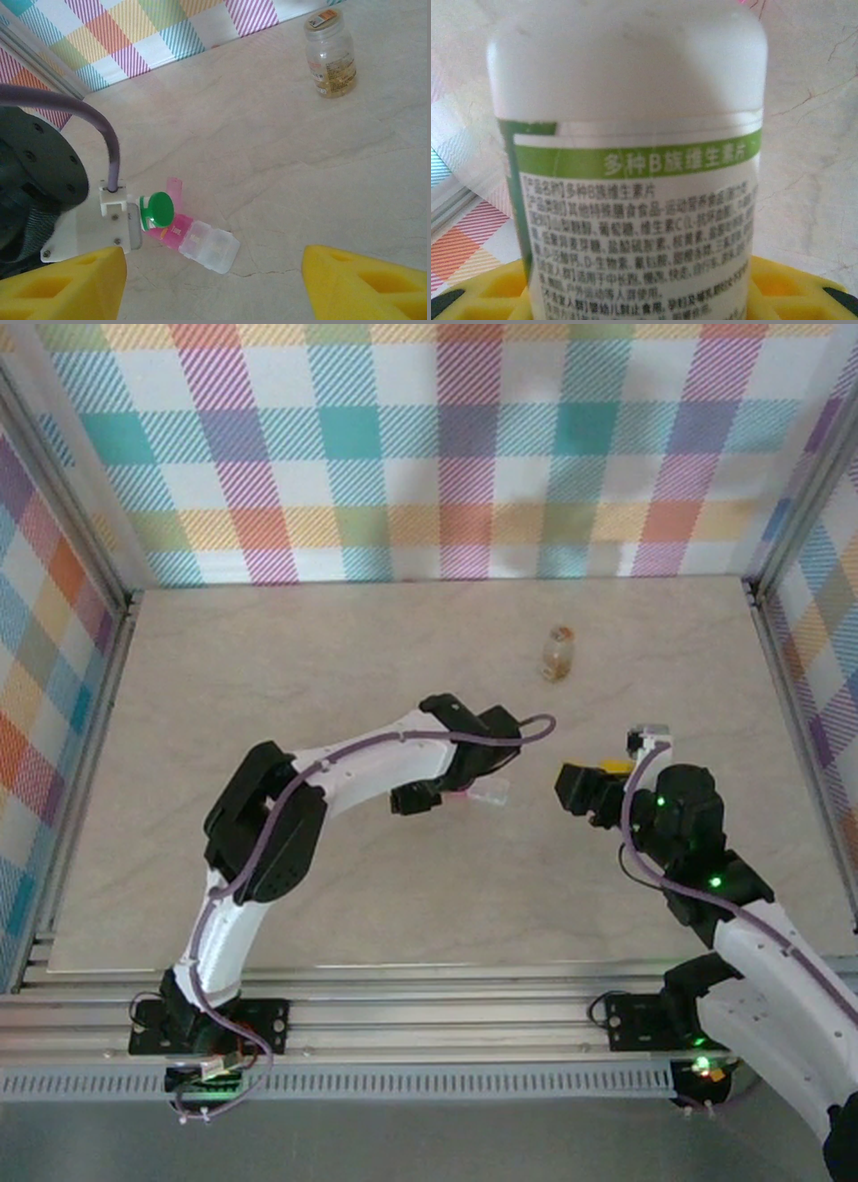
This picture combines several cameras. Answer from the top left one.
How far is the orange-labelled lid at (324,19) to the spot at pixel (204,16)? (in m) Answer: Close to 0.332 meters.
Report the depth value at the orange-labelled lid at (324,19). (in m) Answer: About 0.279 meters.
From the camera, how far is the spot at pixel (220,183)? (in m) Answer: The camera is 0.344 meters from the spot at pixel (220,183).
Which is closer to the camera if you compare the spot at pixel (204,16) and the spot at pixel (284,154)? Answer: The spot at pixel (284,154) is nearer the lens.
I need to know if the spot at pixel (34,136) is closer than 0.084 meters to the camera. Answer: no
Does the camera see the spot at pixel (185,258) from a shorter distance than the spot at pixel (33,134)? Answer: no
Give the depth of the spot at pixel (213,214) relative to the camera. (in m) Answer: 0.321 meters or so.
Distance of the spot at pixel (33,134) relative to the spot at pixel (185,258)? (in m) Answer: Close to 0.219 meters.
